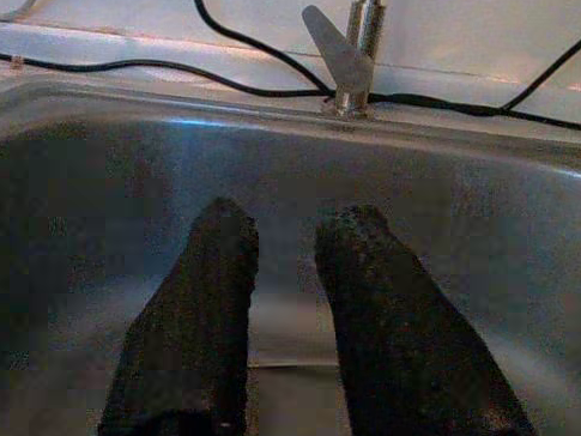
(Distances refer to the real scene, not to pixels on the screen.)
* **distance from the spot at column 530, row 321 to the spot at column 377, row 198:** 15.1 centimeters.
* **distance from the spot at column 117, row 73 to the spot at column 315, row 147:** 19.2 centimeters.
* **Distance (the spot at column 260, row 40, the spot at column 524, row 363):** 34.1 centimeters.
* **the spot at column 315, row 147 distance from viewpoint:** 36.6 centimeters.
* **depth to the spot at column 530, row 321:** 38.8 centimeters.
